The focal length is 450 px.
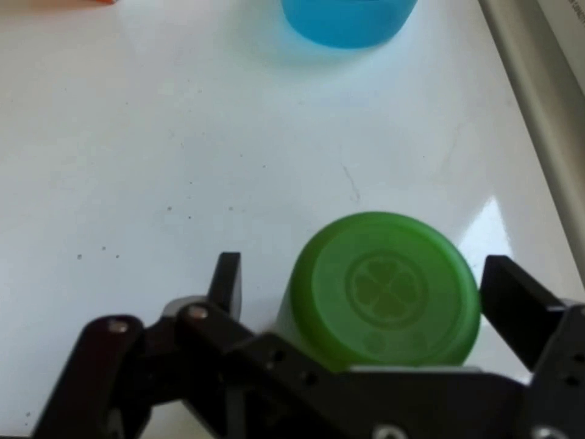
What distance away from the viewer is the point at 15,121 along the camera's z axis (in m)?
0.306

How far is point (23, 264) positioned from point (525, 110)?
33.8cm

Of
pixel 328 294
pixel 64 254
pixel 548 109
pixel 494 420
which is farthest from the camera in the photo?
pixel 548 109

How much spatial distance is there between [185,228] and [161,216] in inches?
0.70

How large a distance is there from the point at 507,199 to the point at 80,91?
299 mm

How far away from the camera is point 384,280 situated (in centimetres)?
13.3

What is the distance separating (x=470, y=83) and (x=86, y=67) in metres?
0.286

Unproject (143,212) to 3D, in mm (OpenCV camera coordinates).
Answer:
(-90, -4, 265)

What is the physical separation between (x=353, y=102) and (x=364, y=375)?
252 millimetres

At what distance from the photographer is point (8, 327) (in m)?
0.229

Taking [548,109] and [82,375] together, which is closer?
[82,375]

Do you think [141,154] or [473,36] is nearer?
[141,154]

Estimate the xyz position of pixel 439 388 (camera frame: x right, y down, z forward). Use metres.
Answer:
(0.030, 0.034, 0.092)

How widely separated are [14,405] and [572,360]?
23.1cm

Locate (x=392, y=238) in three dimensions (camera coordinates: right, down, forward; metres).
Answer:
(0.031, 0.006, 0.139)

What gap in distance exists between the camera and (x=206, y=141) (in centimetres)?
29.5

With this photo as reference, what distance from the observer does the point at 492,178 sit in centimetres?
28.1

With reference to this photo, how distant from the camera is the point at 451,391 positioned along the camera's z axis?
91mm

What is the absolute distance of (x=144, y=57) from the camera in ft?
1.121

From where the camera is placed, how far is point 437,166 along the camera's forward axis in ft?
0.935

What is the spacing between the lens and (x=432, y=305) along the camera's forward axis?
129 millimetres

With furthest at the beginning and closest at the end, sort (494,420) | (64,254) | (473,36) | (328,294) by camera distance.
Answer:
(473,36) → (64,254) → (328,294) → (494,420)
